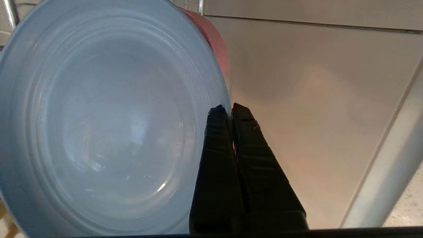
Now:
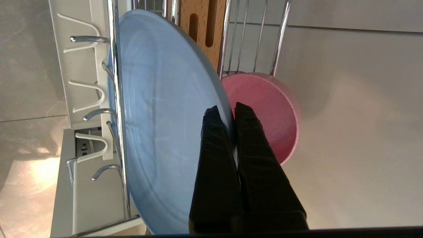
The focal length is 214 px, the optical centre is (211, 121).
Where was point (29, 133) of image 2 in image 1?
out of view
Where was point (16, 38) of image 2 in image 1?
out of view
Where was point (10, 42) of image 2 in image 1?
out of view
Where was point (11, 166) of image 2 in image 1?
out of view
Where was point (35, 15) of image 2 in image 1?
out of view
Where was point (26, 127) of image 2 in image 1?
out of view
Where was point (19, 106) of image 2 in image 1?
out of view
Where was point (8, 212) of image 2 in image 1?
out of view
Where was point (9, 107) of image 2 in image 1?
out of view
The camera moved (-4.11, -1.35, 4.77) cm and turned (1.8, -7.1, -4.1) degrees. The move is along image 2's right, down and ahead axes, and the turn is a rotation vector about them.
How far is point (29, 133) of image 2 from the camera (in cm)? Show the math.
In image 1: out of view, so can't triangulate
Estimated depth ≈ 65.0 cm
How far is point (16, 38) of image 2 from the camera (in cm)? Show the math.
In image 1: out of view, so can't triangulate
Estimated depth ≈ 54.2 cm
